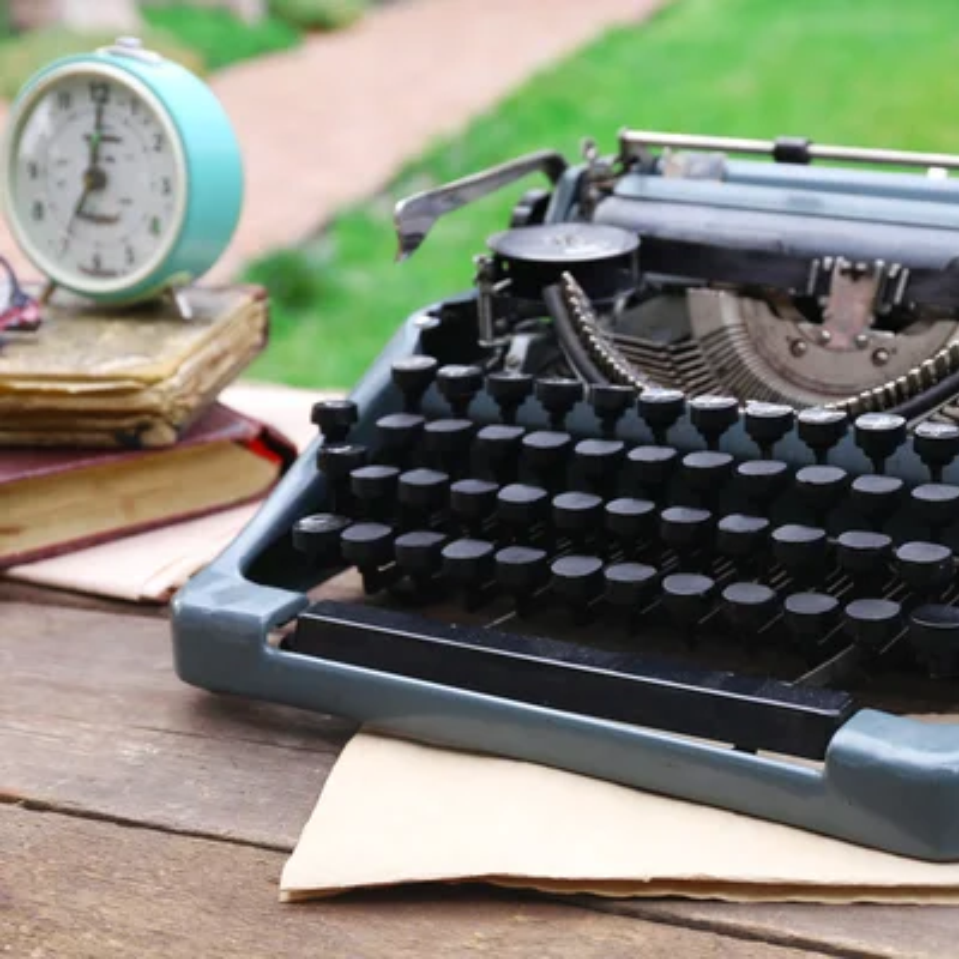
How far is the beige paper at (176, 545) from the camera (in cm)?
94.8
